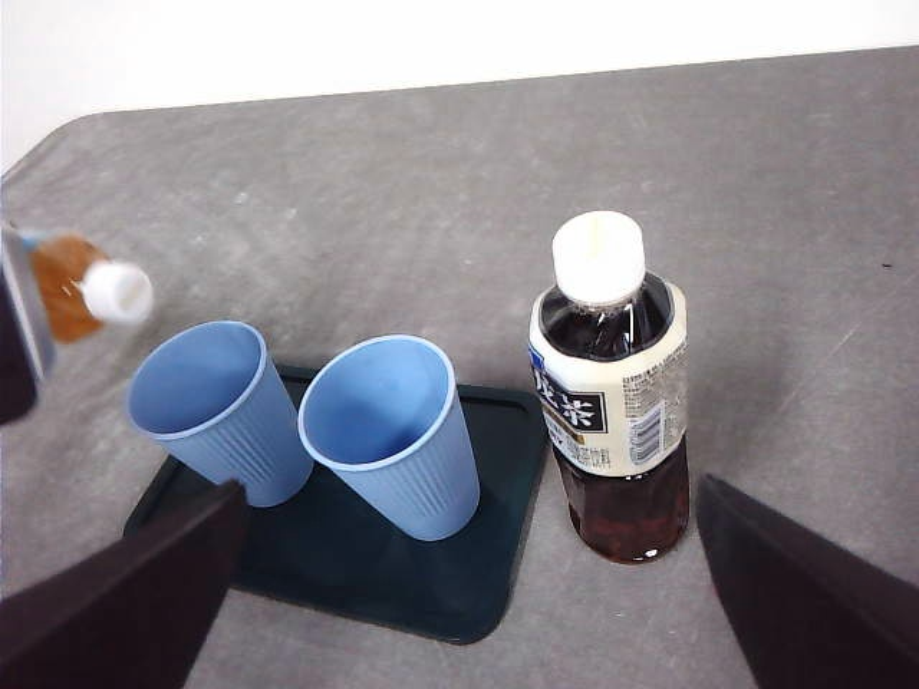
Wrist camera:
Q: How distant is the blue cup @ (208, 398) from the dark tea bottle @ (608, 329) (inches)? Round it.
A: ~11 inches
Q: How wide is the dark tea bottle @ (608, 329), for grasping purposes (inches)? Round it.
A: ~2 inches
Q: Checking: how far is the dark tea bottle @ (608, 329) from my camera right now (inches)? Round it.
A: ~9 inches
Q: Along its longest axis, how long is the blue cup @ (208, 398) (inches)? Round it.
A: ~5 inches
